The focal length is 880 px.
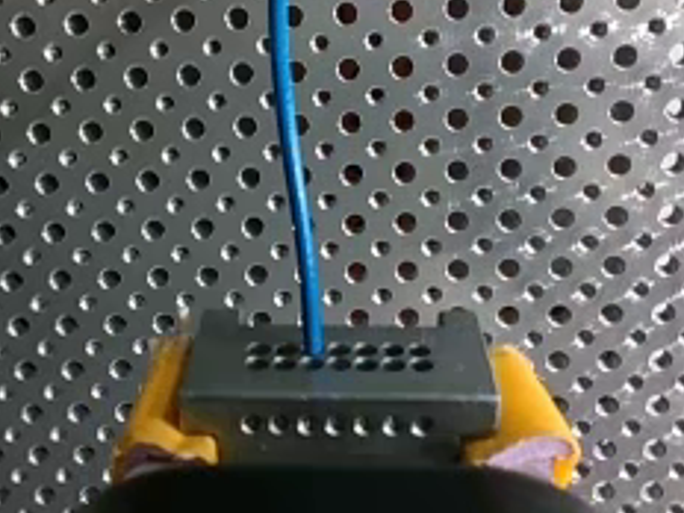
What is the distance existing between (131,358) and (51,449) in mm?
58

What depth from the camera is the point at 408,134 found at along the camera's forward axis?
33.5cm

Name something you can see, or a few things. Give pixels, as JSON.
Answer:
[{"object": "grey connector", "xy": [337, 375]}, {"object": "blue cable", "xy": [290, 116]}]

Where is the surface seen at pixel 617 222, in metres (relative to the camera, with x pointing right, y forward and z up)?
(0.107, 0.345, 0.013)

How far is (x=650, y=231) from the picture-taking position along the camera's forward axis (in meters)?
0.343

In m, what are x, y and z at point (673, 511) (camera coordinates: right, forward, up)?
(0.141, 0.384, -0.109)

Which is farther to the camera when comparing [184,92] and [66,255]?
[66,255]

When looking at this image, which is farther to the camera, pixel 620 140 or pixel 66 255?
pixel 66 255

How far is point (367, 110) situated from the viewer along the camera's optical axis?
1.092 ft

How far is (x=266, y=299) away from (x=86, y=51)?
0.118 m

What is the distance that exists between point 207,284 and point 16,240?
78mm

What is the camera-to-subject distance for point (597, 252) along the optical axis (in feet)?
1.136

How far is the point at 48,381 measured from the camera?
0.373 metres

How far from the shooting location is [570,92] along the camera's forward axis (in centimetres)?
32.8

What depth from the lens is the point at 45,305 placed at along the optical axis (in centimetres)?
36.7

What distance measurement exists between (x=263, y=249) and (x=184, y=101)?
2.56 inches

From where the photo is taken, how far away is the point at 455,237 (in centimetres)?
34.7

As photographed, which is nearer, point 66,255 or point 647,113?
point 647,113
